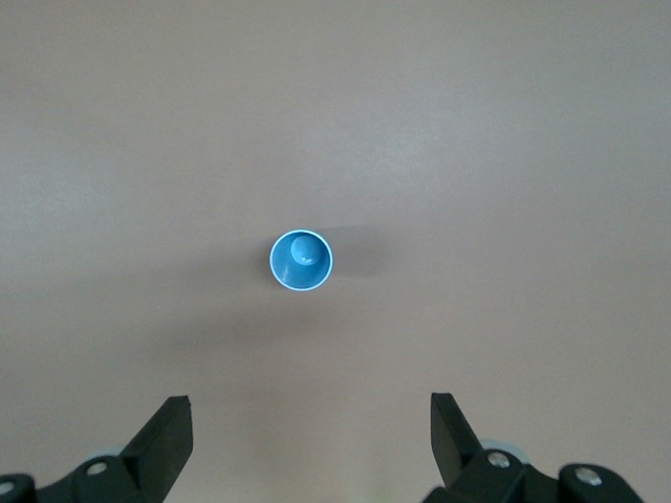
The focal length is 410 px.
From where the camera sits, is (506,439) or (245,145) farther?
(506,439)

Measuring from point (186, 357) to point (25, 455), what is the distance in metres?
0.330

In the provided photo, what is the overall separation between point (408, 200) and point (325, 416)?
0.366 metres

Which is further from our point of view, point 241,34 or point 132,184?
point 132,184

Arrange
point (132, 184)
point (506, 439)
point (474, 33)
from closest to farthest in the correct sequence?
1. point (474, 33)
2. point (132, 184)
3. point (506, 439)

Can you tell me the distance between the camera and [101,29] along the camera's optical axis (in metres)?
0.565

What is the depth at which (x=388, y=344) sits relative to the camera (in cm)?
63.2

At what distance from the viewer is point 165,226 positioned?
0.610m

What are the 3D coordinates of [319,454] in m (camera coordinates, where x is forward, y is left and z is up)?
(0.663, 0.031, -0.331)

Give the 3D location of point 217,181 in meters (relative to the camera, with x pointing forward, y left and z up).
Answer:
(0.599, 0.178, 0.106)

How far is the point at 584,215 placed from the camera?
59.4 cm

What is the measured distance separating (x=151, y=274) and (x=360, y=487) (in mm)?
486

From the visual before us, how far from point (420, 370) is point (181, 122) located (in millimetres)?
520

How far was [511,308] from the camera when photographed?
61.9cm

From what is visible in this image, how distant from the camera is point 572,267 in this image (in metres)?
0.607

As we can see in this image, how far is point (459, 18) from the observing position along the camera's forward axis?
1.819ft

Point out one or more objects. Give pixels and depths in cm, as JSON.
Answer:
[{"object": "cup", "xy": [302, 262], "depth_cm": 60.5}]

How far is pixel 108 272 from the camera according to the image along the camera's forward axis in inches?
24.45
